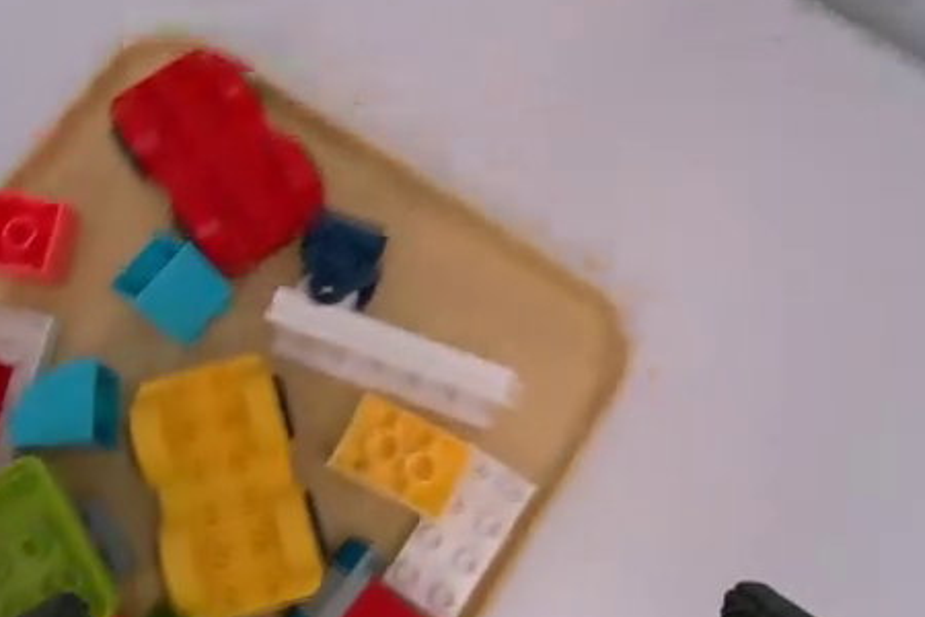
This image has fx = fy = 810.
How wide must the gripper open to fit around the toy brick at 220,480? I need it in cm. Return JSON.
Answer:
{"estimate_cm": 5.3}
distance from the tray at 535,325 to the toy brick at 220,480? I need it in cm. Return JSON.
Answer:
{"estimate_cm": 14.8}
How long is the toy brick at 220,480 physically? I need it in cm. Return JSON.
Answer:
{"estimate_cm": 9.8}
Camera-to-tray at 535,325 range? I need it in cm. Return JSON.
Answer:
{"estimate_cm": 35.2}
